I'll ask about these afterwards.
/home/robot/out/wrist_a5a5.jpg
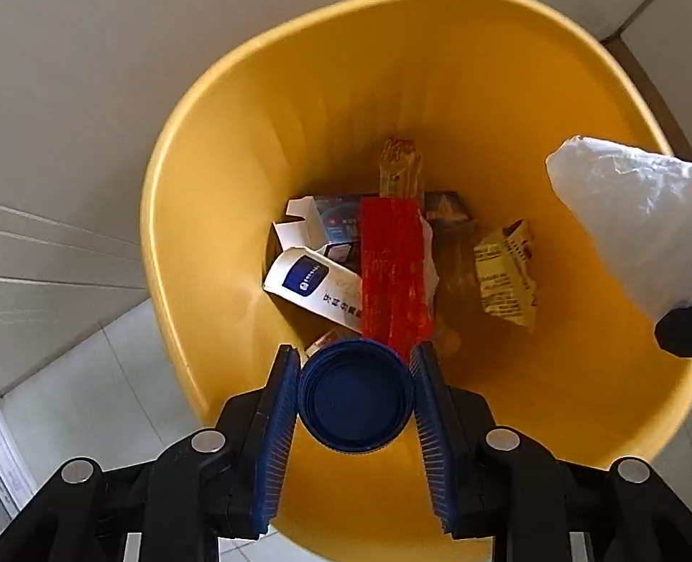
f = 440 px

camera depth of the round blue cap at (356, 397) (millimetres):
121
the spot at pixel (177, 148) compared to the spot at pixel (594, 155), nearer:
spot at pixel (594, 155)
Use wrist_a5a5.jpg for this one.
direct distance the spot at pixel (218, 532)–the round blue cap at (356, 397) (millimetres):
60
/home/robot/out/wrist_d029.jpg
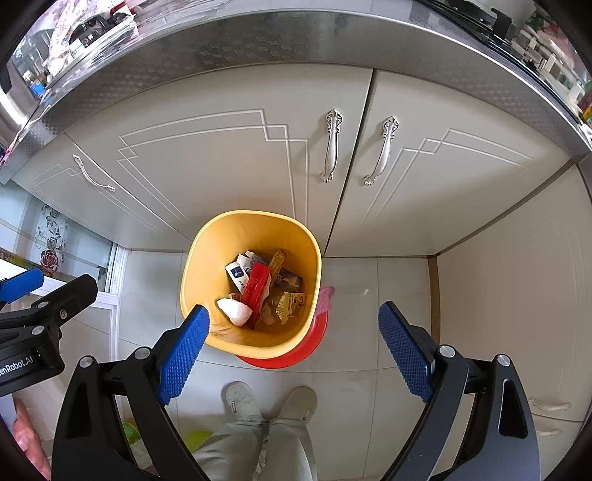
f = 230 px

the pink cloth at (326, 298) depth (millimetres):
569
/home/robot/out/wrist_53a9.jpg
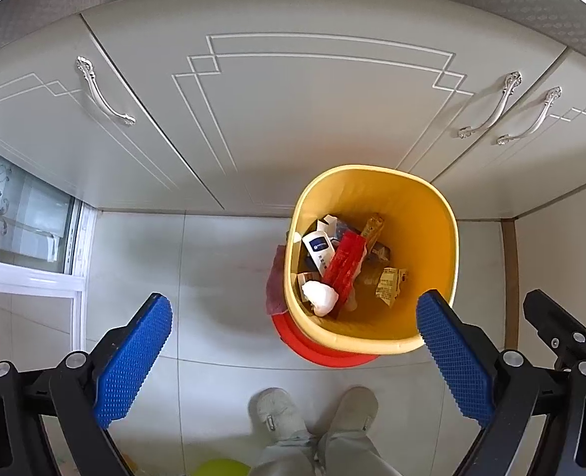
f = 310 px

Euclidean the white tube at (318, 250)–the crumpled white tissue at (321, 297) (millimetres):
81
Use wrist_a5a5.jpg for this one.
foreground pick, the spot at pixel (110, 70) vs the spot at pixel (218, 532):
spot at pixel (218, 532)
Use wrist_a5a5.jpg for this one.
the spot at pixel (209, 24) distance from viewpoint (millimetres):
180
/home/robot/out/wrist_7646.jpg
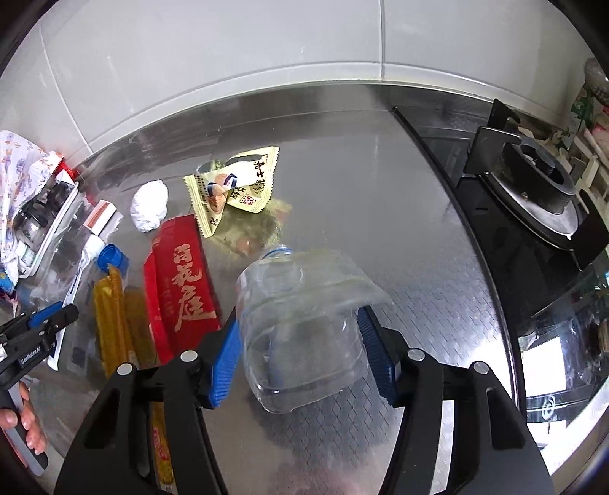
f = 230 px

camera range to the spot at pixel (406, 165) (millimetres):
231
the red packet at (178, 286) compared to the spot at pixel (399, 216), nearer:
red packet at (178, 286)
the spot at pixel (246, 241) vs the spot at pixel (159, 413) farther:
spot at pixel (246, 241)
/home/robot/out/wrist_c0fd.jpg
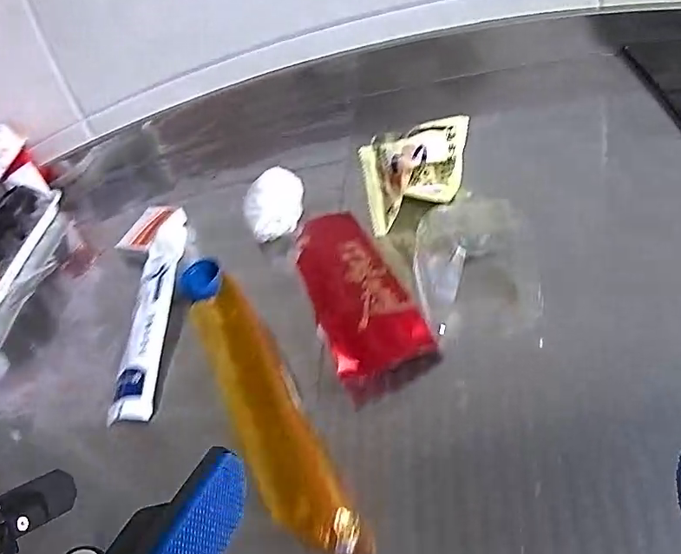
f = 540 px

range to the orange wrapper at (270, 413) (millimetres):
259
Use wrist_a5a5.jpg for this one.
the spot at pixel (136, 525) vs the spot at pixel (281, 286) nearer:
spot at pixel (136, 525)
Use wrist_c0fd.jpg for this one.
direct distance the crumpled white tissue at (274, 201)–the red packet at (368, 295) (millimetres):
116
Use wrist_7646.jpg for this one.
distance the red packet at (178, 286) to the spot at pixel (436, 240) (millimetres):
208
